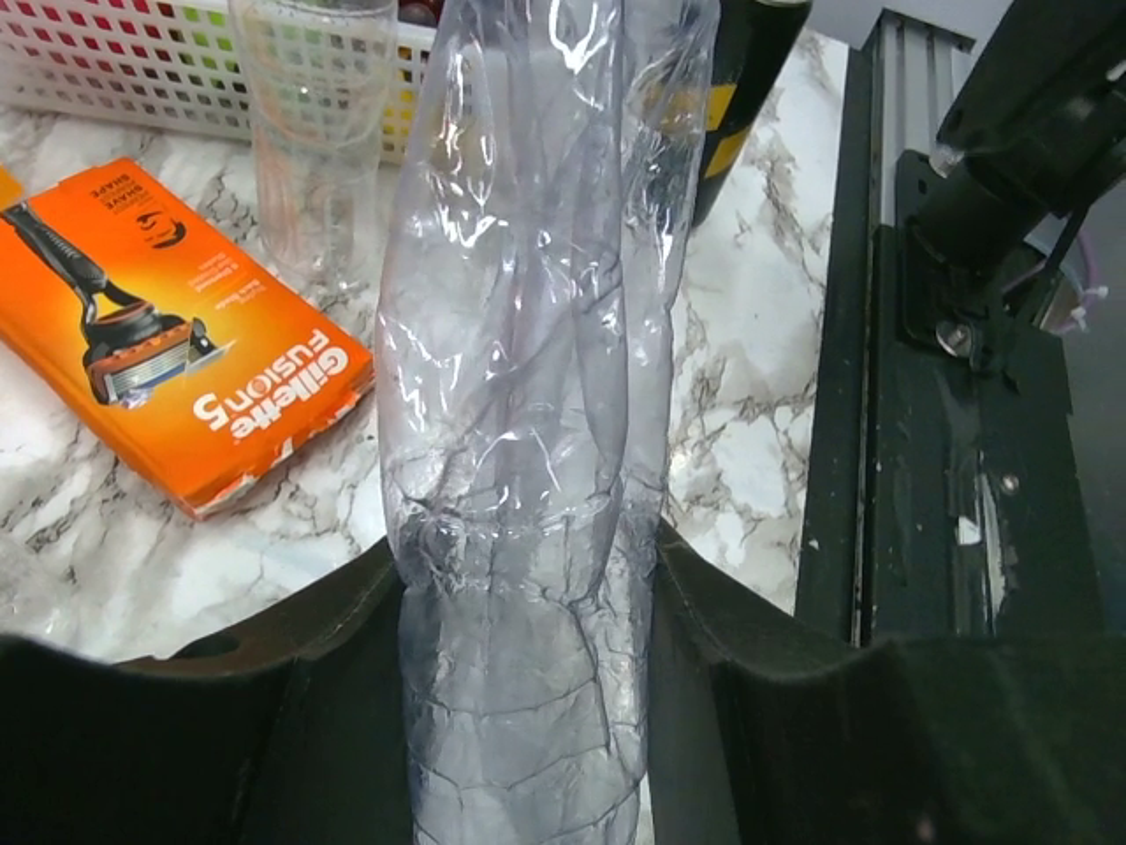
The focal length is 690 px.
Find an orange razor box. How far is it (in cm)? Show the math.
Location: (194, 361)
Edge pixels: (79, 414), (223, 237)
Size in pixels = √((223 - 79)² + (414 - 237)²) = 228 px
Actual size ≈ 10.5 cm
Distance from the camera = focal length · actual size / size in pixels = 690 · 10.5 / 228 = 31.8 cm
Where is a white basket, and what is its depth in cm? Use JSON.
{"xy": [146, 62], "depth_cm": 33.4}
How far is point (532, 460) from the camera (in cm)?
8.7
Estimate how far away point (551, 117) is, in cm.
8.2
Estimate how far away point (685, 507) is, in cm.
33.2
